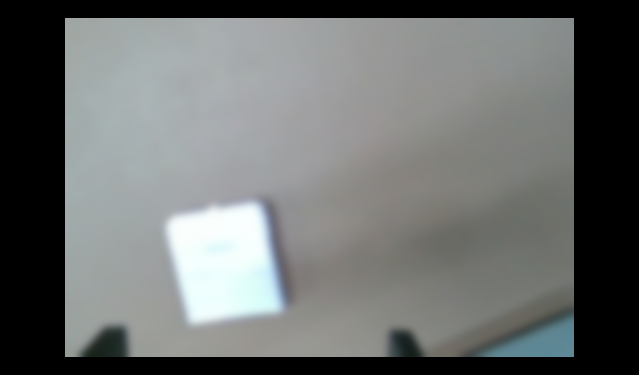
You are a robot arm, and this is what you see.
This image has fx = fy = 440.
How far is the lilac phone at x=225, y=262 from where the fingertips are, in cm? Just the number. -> 17.5
